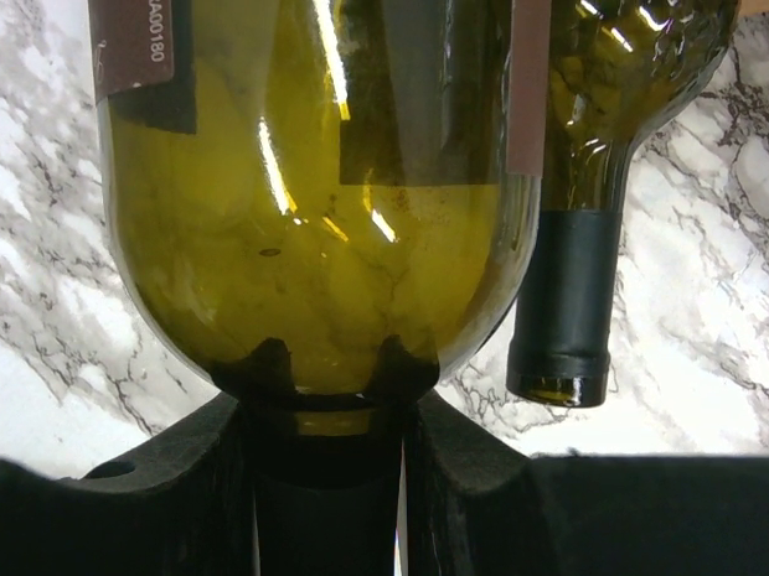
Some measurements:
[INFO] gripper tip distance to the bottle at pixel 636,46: 0.12 m
